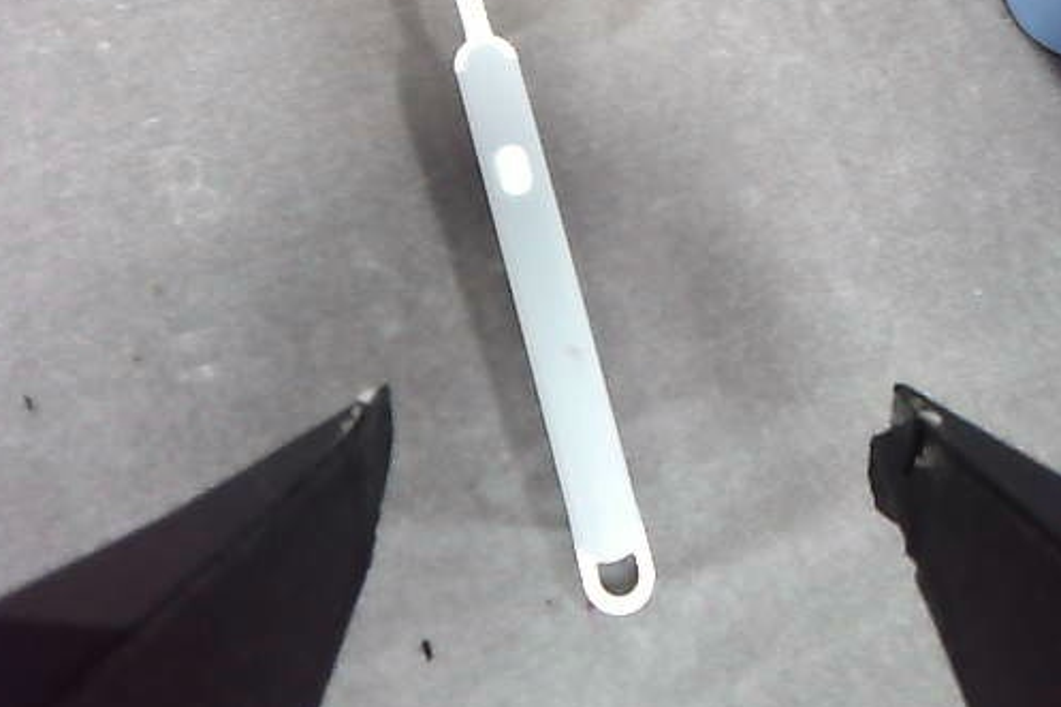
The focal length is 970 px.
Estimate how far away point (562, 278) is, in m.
0.273
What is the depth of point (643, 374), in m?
0.281
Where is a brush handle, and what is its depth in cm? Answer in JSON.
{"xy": [553, 321], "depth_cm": 26.9}
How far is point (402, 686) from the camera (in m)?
0.247
